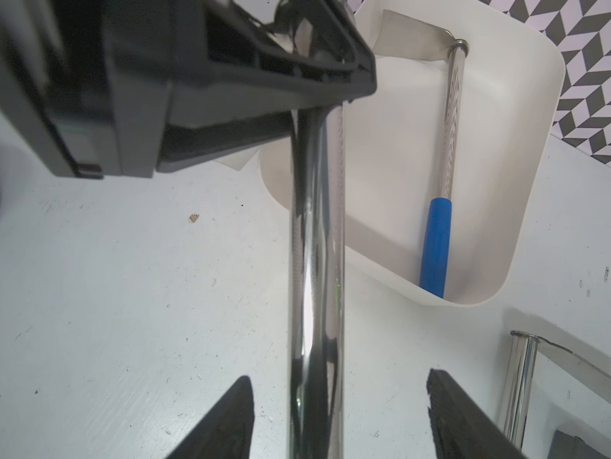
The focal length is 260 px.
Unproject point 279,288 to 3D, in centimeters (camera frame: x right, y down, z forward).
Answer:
(-2.8, 6.3, 28.8)

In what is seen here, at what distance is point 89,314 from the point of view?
0.882ft

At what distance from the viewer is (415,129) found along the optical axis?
0.372 meters

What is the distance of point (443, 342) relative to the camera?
28.0 cm

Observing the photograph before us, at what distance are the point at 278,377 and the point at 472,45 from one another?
0.469 m

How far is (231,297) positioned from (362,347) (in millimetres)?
151

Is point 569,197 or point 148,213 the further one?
point 569,197

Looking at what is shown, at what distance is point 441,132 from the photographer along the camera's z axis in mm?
374

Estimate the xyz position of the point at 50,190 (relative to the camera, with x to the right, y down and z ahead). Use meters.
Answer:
(-0.290, -0.041, 0.306)

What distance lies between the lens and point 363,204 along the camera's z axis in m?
0.325

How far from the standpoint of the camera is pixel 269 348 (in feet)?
0.880

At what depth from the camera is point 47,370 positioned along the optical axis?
252mm

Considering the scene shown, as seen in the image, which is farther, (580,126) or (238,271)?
(580,126)

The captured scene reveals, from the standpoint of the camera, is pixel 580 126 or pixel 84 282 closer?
pixel 84 282

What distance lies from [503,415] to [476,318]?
0.308ft

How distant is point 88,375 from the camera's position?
0.827 feet

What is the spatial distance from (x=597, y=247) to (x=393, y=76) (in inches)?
14.45
